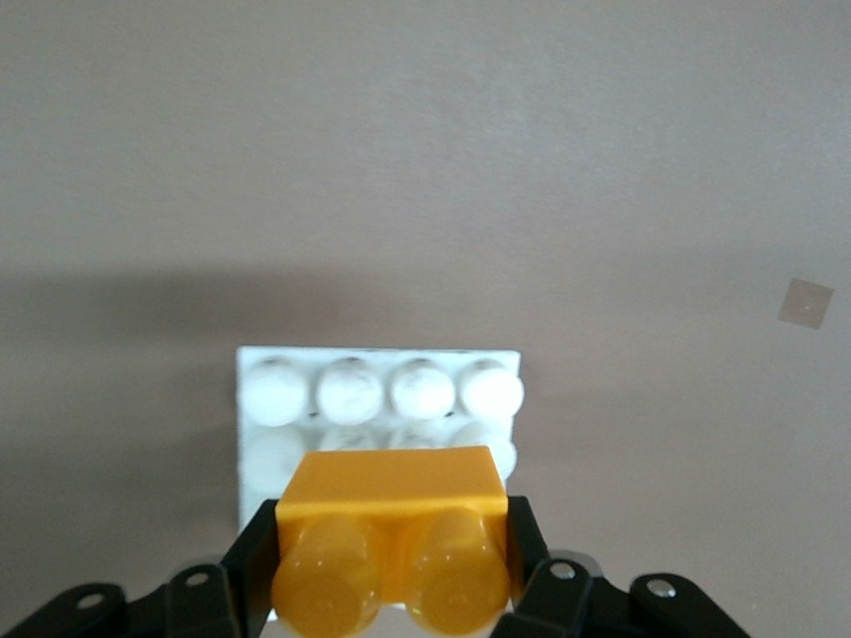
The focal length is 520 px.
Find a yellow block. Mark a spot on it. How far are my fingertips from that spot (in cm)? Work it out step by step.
Where the fingertips would meet: at (397, 519), depth ≈ 16.4 cm
Yellow block: at (382, 525), depth ≈ 13.6 cm
Forward = object depth − fingertip depth = 13.6 − 16.4 = -2.8 cm
Right of the fingertips ≈ -0.2 cm
Down from the fingertips ≈ -0.9 cm
Total distance = √(forward² + right² + down²) = √((-2.8)² + (-0.2)² + (-0.9)²) = 2.9 cm
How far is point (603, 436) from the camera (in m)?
0.267
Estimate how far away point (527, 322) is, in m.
0.246
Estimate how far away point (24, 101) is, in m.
0.191
